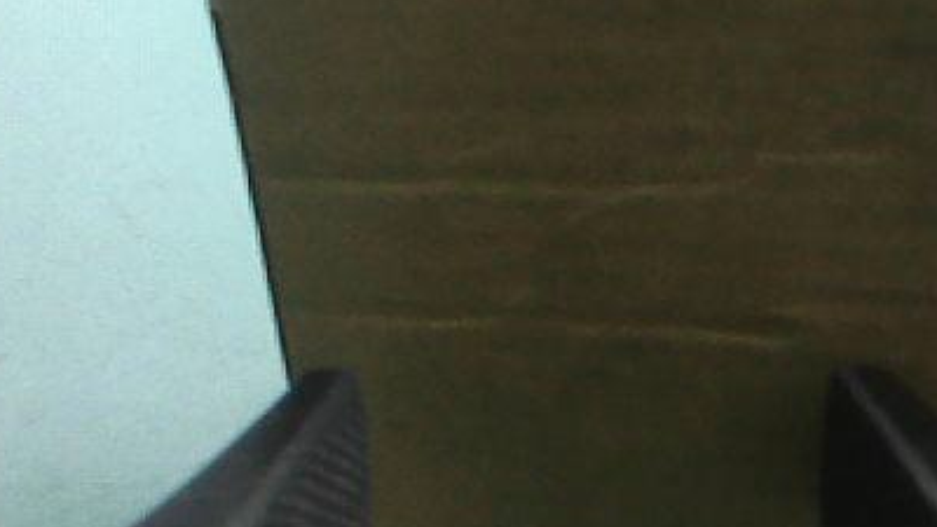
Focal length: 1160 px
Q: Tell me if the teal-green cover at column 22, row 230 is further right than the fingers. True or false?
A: False
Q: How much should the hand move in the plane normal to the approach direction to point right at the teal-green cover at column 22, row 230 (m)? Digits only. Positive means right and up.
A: (-0.220, -0.117)
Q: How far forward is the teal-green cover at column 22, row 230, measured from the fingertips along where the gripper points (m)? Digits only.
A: 0.311
